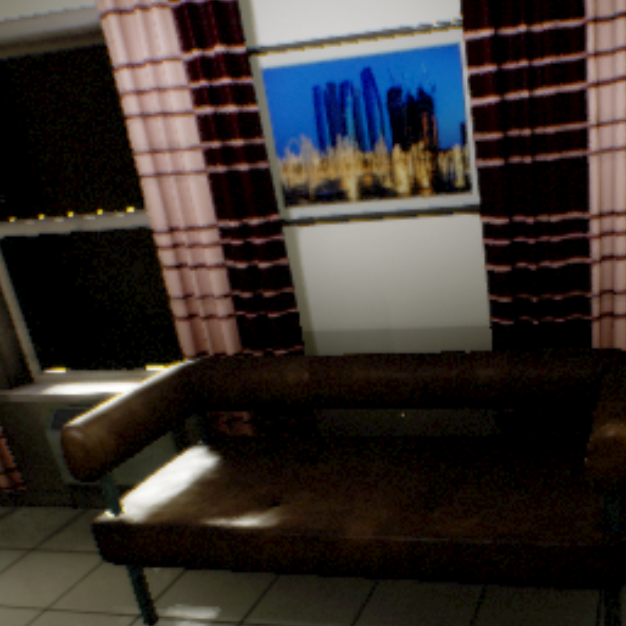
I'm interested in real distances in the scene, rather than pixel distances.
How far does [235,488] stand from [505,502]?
1.17m

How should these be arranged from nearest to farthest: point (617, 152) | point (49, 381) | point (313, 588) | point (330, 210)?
point (617, 152) → point (313, 588) → point (330, 210) → point (49, 381)

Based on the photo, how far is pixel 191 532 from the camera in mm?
3011

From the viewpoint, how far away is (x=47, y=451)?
477 cm

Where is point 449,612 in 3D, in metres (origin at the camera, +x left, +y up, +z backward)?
(-0.56, -1.25, -3.03)

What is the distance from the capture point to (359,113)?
3.54m

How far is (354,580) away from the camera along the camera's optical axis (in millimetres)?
3414

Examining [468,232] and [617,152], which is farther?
[468,232]

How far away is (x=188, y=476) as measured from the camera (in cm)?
353

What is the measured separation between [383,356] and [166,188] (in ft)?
4.04

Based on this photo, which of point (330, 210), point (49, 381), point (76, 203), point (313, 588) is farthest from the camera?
point (49, 381)

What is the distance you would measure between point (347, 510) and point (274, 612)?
28.3 inches

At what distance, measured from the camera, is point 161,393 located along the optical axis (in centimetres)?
356

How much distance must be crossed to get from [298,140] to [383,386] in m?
1.13

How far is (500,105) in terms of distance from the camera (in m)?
3.14

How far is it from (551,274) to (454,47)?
957 millimetres

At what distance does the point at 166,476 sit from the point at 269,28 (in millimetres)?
1936

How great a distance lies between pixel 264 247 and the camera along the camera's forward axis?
367 cm

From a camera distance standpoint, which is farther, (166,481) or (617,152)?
(166,481)

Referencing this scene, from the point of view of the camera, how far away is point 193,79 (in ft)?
12.0

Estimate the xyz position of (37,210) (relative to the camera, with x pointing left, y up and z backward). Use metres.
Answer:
(1.37, 0.46, -4.55)

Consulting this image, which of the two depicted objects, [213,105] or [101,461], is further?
[213,105]

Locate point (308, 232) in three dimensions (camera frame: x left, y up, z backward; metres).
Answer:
(-0.01, 0.33, -3.78)
